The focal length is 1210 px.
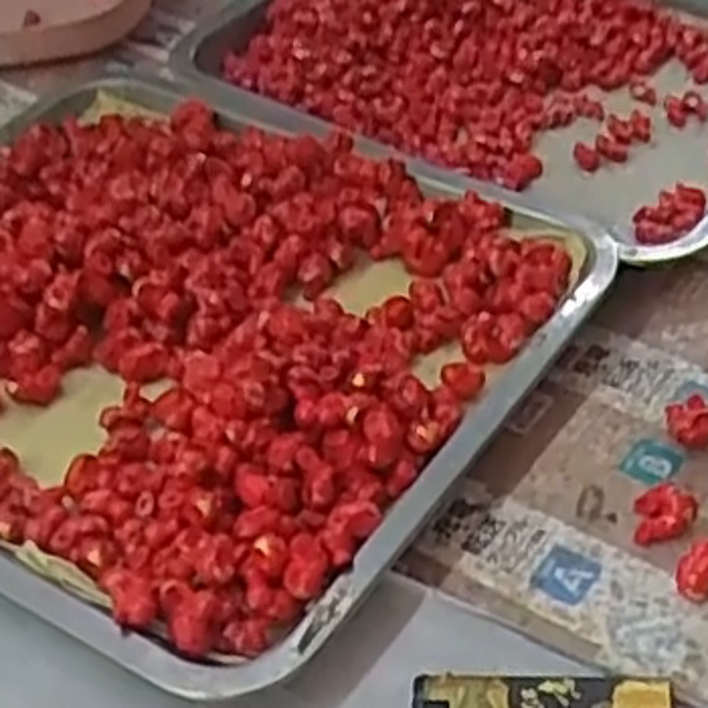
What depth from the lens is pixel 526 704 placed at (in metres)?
0.359

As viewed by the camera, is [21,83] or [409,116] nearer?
[409,116]

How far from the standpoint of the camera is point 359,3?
65.6 centimetres

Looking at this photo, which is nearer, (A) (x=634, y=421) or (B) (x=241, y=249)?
(A) (x=634, y=421)

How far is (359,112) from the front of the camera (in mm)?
605

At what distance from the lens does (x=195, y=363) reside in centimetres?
48.4

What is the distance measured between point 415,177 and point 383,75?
0.340 ft

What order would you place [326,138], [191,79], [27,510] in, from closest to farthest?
[27,510] < [326,138] < [191,79]

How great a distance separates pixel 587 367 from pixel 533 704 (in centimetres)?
16.4

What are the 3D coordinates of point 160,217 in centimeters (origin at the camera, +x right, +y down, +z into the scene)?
(-8.2, -5.8, 53.9)

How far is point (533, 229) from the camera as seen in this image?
515 mm

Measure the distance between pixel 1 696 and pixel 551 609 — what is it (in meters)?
0.185

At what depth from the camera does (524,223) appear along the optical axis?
0.516 metres

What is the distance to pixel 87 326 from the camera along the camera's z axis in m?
0.520

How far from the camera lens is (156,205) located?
555 millimetres

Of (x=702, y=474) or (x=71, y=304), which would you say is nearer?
(x=702, y=474)

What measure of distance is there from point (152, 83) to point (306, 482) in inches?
11.20

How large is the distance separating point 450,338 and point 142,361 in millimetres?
124

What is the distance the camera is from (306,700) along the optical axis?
38.5 cm

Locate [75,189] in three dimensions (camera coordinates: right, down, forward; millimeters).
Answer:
(-128, -75, 586)

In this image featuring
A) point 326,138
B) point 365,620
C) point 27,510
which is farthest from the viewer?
point 326,138

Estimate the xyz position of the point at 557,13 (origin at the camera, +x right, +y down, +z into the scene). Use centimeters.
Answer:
(10.7, -17.7, 64.7)

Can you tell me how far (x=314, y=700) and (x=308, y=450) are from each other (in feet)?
0.291
